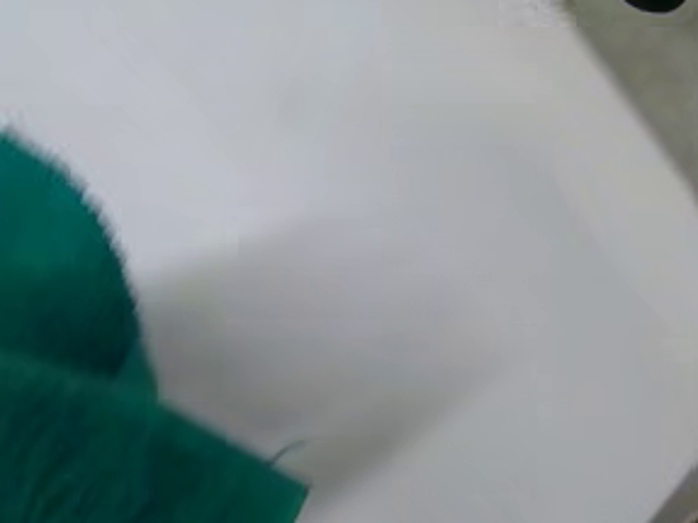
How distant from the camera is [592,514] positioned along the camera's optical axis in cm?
37.5

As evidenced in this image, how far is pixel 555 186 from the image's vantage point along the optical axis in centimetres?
51.2

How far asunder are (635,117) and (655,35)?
0.184 feet

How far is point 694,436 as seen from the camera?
0.462 meters

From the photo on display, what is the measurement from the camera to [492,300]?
409 millimetres

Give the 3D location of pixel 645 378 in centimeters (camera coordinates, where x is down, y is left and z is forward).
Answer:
(5.7, -14.4, 46.0)

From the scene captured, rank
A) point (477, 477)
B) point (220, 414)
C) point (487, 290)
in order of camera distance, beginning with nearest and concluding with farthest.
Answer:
point (220, 414), point (477, 477), point (487, 290)

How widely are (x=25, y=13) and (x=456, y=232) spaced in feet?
0.638

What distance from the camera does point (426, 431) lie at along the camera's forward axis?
0.338 metres

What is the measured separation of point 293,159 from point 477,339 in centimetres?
10.3

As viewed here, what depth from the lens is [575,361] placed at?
0.426 meters

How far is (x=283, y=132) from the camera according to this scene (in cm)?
37.8

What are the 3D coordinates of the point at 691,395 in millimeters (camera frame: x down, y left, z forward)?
(69, -176, 484)

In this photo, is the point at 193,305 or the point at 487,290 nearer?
the point at 193,305

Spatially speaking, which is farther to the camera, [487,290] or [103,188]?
[487,290]

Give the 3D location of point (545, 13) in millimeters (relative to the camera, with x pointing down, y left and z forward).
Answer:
(-167, -133, 649)

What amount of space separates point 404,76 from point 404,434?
7.94 inches

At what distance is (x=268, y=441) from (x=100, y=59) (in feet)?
0.476

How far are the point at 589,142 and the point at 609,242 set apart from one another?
84mm

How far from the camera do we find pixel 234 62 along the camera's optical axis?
0.383 m

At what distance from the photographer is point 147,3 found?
0.367m

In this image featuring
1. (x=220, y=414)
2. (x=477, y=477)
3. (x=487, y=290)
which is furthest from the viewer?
(x=487, y=290)

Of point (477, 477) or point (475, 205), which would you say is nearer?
point (477, 477)
